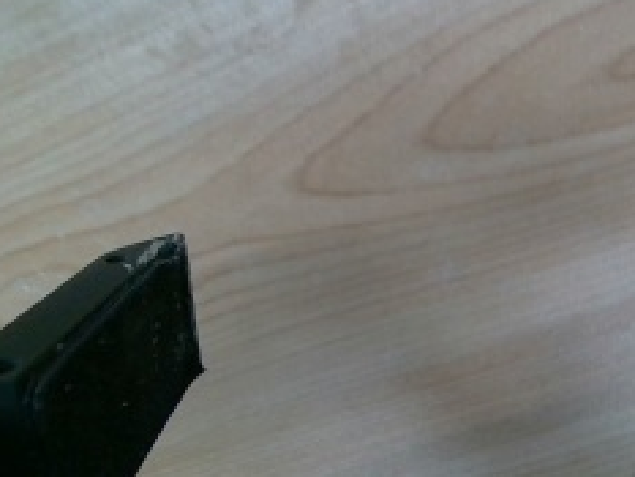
The distance between the lens and point (20, 178) is 14 cm.
Measured from the camera, point (227, 47) is 12 cm away.
From the viewpoint, point (301, 472) is farther than point (516, 301) by approximately 2 cm.
Point (156, 183) sits 13 cm from the camera.
Going straight from point (516, 301) to point (301, 472) covers 7 cm.
In this image, the depth of point (331, 219) is roughly 13 cm.
The camera depth at point (246, 421) is 14 cm.
